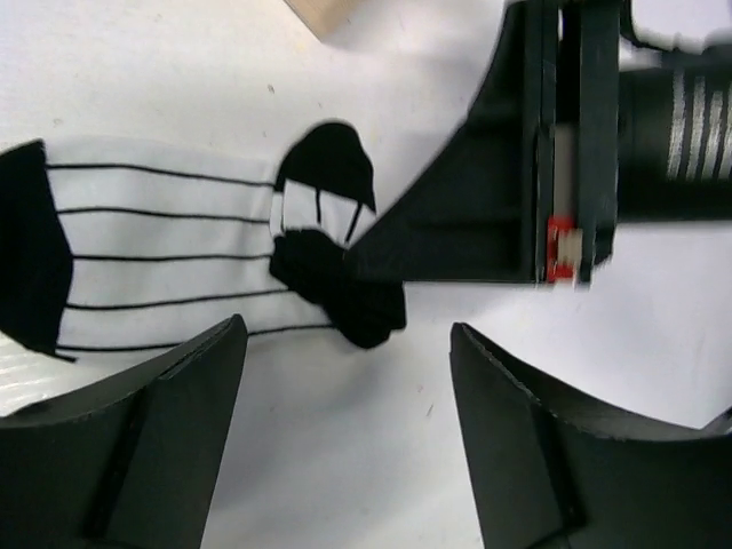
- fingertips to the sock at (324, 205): 3 inches
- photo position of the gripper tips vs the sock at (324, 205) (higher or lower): lower
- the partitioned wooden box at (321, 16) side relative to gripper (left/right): left
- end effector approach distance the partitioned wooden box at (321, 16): 6 inches
